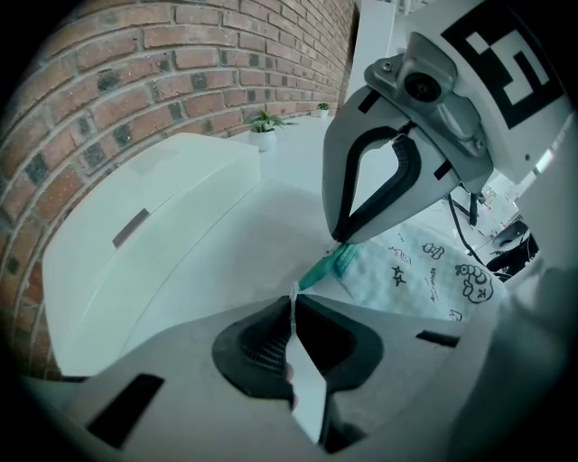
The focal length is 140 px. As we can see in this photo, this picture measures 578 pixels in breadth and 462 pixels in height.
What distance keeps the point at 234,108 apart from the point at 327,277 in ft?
1.569

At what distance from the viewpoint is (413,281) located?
0.092 metres

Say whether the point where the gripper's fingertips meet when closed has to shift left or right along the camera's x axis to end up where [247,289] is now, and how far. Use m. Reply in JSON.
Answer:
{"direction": "left", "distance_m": 0.045}

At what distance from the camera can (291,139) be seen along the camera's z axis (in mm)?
337

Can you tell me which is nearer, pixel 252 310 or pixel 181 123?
pixel 252 310

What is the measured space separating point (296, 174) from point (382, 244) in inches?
6.60

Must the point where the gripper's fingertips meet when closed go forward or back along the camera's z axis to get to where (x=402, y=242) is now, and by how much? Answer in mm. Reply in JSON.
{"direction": "forward", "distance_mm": 22}

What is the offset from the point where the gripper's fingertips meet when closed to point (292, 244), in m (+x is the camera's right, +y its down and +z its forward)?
(-0.005, -0.039, 0.031)

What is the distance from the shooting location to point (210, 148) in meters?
0.147

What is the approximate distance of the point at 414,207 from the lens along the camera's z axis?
2.94 inches

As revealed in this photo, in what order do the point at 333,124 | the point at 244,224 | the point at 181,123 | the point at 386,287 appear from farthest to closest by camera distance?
the point at 181,123, the point at 244,224, the point at 386,287, the point at 333,124

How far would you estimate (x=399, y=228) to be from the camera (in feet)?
0.467

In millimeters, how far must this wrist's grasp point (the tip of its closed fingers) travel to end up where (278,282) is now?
20

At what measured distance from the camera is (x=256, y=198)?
179 mm

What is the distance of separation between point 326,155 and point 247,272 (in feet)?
0.381

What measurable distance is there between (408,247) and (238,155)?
0.222m

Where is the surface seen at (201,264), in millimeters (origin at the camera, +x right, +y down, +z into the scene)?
(-87, 34, 120)

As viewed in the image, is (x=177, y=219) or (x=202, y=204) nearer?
(x=177, y=219)

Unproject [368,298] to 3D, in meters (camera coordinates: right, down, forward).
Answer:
(0.065, 0.056, 0.097)

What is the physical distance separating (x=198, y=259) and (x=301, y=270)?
0.341 ft

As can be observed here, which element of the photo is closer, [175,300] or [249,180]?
[175,300]

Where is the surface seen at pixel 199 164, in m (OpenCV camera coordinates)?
(-0.096, -0.070, 0.122)

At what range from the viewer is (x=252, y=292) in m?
0.110

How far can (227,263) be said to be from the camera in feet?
0.407

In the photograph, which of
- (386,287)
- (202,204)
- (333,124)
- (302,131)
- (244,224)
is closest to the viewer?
(333,124)

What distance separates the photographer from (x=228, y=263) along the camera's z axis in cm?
12.4

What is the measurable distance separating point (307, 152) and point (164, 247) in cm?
30.9
